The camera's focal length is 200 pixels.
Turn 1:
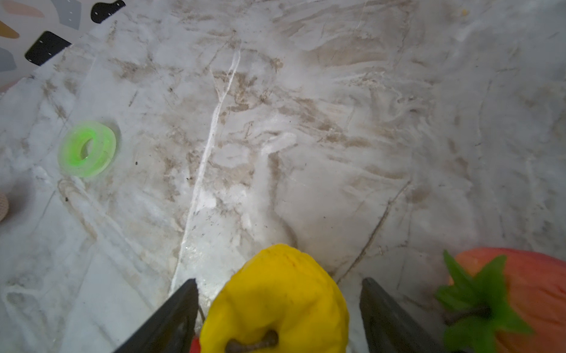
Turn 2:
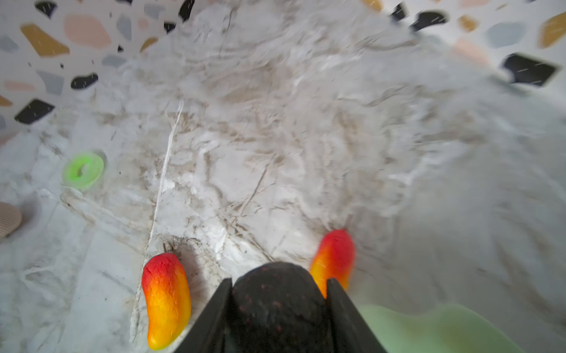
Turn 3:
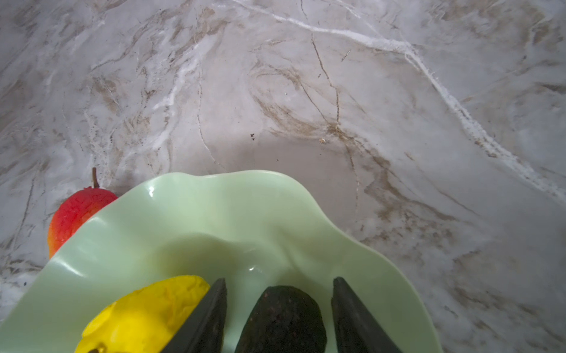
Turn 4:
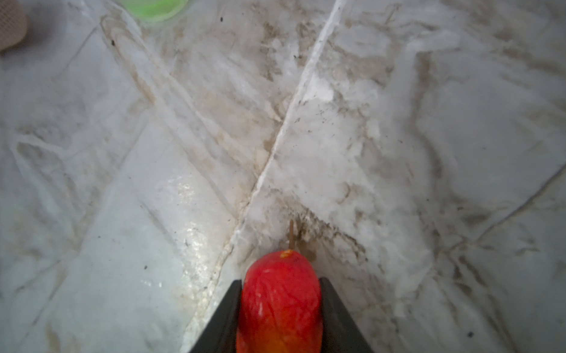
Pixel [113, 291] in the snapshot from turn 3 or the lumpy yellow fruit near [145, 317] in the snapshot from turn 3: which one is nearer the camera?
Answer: The lumpy yellow fruit near [145, 317] in the snapshot from turn 3
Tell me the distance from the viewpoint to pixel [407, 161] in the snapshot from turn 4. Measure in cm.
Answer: 11.2 centimetres
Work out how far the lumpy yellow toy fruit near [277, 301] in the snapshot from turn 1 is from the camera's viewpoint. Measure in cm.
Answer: 8.6 centimetres
